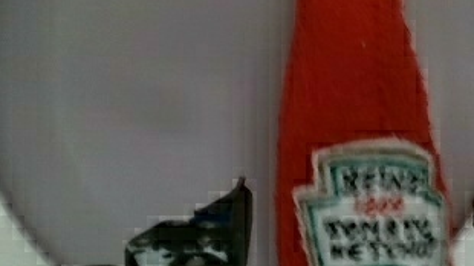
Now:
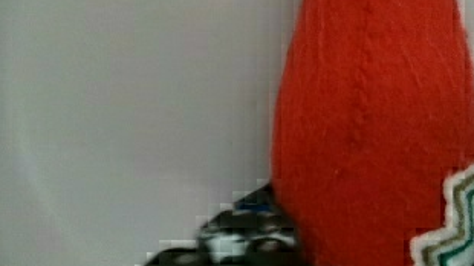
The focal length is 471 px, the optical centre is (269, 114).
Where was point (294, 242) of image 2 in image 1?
on the gripper
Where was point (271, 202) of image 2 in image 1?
on the gripper
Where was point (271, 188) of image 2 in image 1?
on the gripper
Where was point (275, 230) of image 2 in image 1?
on the gripper
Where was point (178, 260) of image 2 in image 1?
on the gripper
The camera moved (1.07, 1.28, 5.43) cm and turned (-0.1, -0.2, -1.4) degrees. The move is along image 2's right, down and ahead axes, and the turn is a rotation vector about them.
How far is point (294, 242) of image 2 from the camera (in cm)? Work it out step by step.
Same point in image 1: it moves with the camera, so can't triangulate
Estimated depth: about 11.7 cm
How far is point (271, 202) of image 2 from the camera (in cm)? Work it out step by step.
Same point in image 1: it moves with the camera, so can't triangulate
Estimated depth: about 14.0 cm
